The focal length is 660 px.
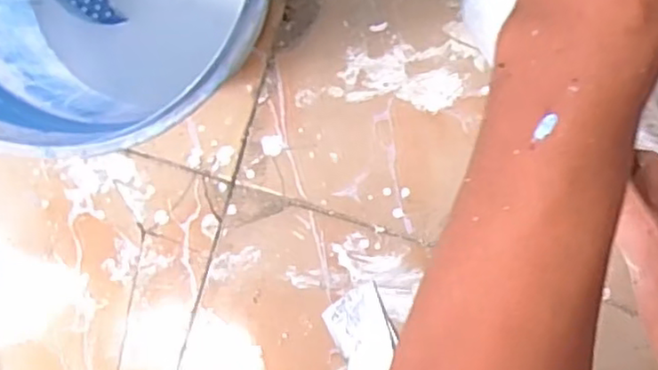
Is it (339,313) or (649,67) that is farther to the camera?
(339,313)

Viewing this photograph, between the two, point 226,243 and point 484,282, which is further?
point 226,243

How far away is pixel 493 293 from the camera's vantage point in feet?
0.75

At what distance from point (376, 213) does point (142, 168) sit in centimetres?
18.8

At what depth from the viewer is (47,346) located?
538 mm

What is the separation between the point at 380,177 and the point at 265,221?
9.7cm

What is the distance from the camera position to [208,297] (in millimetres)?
534

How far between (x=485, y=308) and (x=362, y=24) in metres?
0.31

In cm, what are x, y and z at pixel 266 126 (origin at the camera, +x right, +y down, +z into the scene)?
(-4.9, -4.5, 50.8)

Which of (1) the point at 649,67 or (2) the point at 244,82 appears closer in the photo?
(1) the point at 649,67

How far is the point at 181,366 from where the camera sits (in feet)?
1.78

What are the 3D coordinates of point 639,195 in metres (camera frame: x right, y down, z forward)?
(0.217, 0.007, 0.467)

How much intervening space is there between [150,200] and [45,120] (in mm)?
163

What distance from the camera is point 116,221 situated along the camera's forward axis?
0.52m

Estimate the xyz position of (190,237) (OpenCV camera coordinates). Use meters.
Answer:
(-0.111, 0.042, 0.522)

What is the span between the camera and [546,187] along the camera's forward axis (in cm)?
22.2

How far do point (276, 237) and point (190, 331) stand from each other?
10.7 centimetres

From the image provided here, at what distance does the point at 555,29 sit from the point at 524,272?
8.4cm

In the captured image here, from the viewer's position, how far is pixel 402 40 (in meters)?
0.49

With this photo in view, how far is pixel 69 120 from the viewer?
1.230ft

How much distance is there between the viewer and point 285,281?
525 mm
